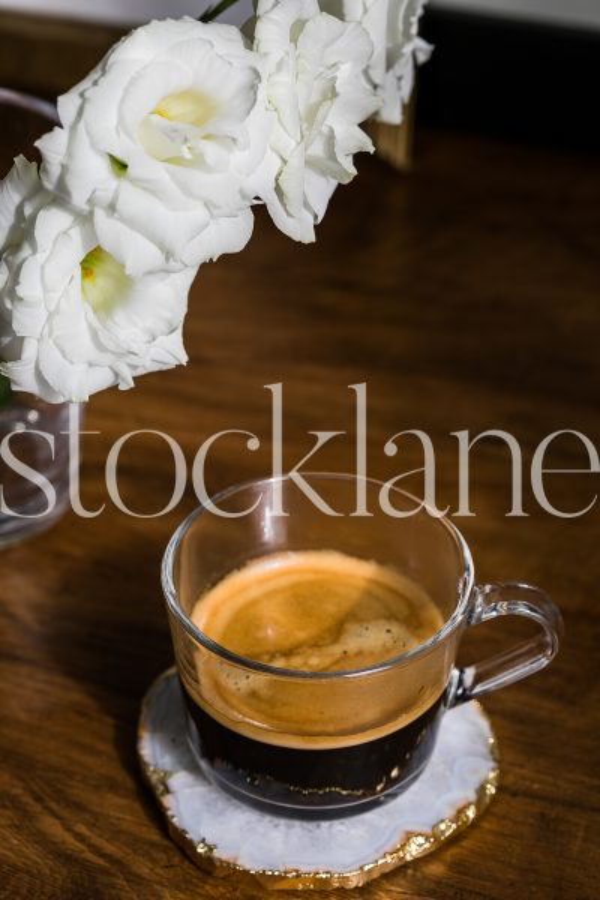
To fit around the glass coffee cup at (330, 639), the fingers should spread 94 millimeters.
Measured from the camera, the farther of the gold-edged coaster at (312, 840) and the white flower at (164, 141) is the gold-edged coaster.
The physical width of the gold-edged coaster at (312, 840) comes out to 87 millimeters.
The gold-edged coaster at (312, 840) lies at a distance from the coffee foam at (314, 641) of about 55 millimeters.
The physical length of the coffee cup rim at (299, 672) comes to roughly 82 millimeters.
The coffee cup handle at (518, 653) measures 25 millimeters across.
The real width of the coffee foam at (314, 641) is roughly 67 millimeters.
